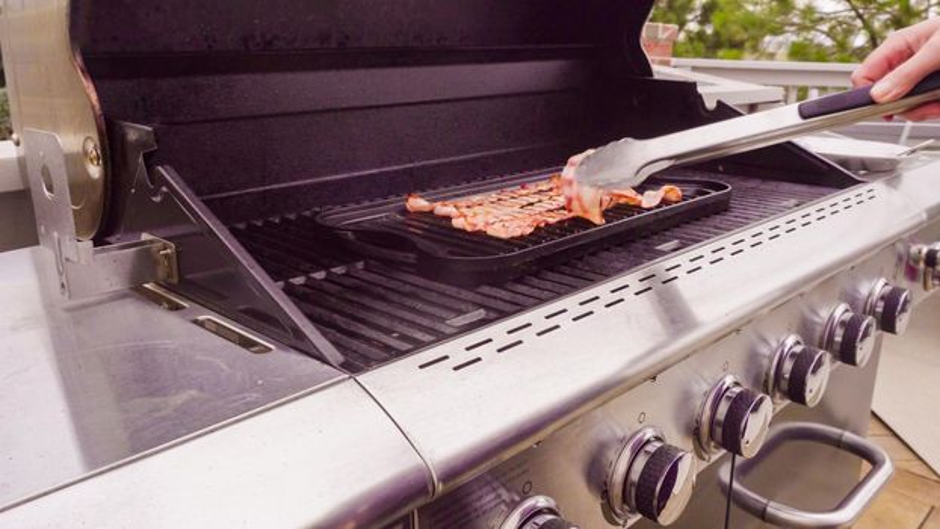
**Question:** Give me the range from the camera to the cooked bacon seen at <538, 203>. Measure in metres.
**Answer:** ~1.241m.

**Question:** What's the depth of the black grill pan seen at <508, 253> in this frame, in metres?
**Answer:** ~1.005m.

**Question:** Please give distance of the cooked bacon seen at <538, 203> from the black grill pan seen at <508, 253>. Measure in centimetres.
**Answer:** ~24.7cm.

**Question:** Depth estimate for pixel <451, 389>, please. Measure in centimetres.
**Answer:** ~79.1cm.

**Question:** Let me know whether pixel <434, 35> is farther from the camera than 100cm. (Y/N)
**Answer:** Y.

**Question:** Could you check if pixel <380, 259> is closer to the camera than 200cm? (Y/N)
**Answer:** Y.

